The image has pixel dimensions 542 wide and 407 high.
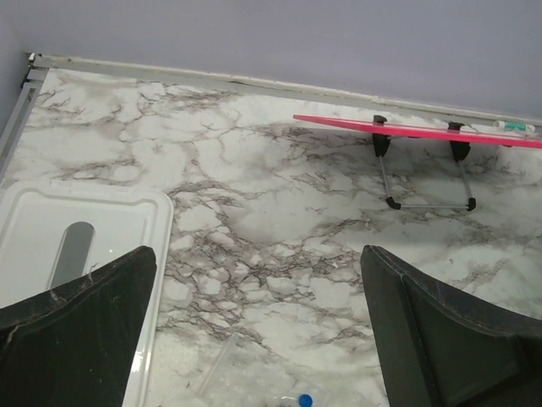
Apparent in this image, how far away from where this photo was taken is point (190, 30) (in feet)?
1.899

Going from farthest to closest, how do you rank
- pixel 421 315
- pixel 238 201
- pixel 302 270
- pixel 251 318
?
pixel 238 201 > pixel 302 270 > pixel 251 318 > pixel 421 315

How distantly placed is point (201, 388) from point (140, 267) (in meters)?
0.341

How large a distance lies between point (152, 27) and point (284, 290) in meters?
0.449

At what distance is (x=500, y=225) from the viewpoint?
23.26 inches

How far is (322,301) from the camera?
484 millimetres

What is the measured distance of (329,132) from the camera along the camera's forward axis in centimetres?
62.7

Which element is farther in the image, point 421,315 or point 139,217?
point 139,217

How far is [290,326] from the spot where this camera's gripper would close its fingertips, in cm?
34.3

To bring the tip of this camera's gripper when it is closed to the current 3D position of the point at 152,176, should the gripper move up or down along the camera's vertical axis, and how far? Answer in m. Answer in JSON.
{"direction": "up", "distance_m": 0.059}

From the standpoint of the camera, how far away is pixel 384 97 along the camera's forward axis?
0.693 metres

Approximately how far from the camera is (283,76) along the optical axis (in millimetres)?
659

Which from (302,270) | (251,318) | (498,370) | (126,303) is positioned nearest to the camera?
(498,370)

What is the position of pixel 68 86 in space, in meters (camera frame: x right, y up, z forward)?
(-0.323, 0.187, 0.587)

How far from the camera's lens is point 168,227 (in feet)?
1.607

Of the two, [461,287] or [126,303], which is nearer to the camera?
[126,303]

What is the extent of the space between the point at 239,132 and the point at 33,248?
1.073 feet

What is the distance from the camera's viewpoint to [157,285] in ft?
1.495

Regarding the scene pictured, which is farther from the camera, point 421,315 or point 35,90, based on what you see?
point 35,90

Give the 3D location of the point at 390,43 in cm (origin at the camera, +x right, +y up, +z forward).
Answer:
(19.5, 26.0, 59.3)

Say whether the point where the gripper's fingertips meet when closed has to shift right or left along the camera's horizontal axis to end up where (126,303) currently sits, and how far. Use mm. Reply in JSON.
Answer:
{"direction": "left", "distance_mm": 43}

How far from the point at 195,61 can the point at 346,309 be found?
18.57 inches

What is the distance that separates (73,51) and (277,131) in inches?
14.47

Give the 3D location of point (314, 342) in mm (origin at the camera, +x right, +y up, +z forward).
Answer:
(55, -174, 458)

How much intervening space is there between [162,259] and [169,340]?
0.322ft

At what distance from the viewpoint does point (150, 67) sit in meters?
0.633

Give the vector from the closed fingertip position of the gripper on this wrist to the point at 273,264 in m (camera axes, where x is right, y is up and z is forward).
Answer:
(0.008, -0.062, 0.350)
